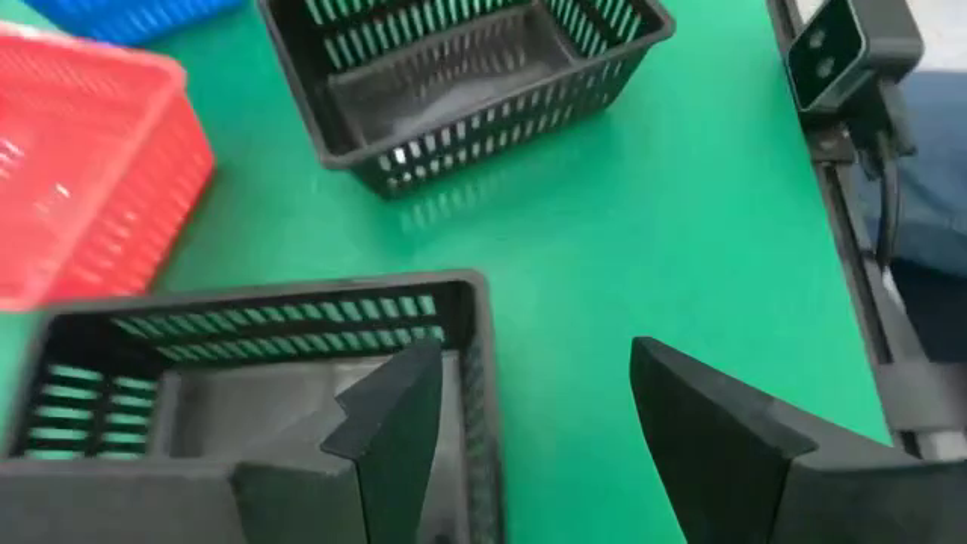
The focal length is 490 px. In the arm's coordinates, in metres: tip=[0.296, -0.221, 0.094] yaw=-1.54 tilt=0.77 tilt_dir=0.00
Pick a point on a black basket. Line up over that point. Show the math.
Black basket: at (434, 80)
Where the gripper would land: (507, 422)
Error right in the picture ~ -0.037 m
Error up in the picture ~ 0.178 m
Picture right, in the arm's axes = (cos(yaw), sin(yaw)) = (cos(-1.54), sin(-1.54)) = (0.031, -1.000)
Picture up, in the arm's axes = (-sin(yaw), cos(yaw)) = (1.000, 0.031)
Move = error right * picture right + error up * picture up = -0.037 * (0.031, -1.000) + 0.178 * (1.000, 0.031) = (0.177, 0.043) m
Target = tip + move = (0.296, -0.221) + (0.177, 0.043) = (0.473, -0.178) m
Distance to move = sqrt(0.177**2 + 0.043**2) = 0.182 m
Already lined up (within 0.02 m)? 0.182 >= 0.02, so no
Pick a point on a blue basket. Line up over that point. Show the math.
Blue basket: at (115, 21)
Where the gripper would land: (507, 422)
Error right in the picture ~ -0.212 m
Error up in the picture ~ 0.209 m
Picture right, in the arm's axes = (cos(yaw), sin(yaw)) = (cos(-1.54), sin(-1.54)) = (0.031, -1.000)
Picture up, in the arm's axes = (-sin(yaw), cos(yaw)) = (1.000, 0.031)
Move = error right * picture right + error up * picture up = -0.212 * (0.031, -1.000) + 0.209 * (1.000, 0.031) = (0.202, 0.218) m
Target = tip + move = (0.296, -0.221) + (0.202, 0.218) = (0.498, -0.003) m
Distance to move = sqrt(0.202**2 + 0.218**2) = 0.297 m
Already lined up (within 0.02 m)? 0.297 >= 0.02, so no
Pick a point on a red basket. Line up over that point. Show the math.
Red basket: at (82, 231)
Where the gripper would land: (507, 422)
Error right in the picture ~ -0.160 m
Error up in the picture ~ 0.063 m
Picture right, in the arm's axes = (cos(yaw), sin(yaw)) = (cos(-1.54), sin(-1.54)) = (0.031, -1.000)
Picture up, in the arm's axes = (-sin(yaw), cos(yaw)) = (1.000, 0.031)
Move = error right * picture right + error up * picture up = -0.160 * (0.031, -1.000) + 0.063 * (1.000, 0.031) = (0.058, 0.162) m
Target = tip + move = (0.296, -0.221) + (0.058, 0.162) = (0.354, -0.059) m
Distance to move = sqrt(0.058**2 + 0.162**2) = 0.172 m
Already lined up (within 0.02 m)? 0.172 >= 0.02, so no
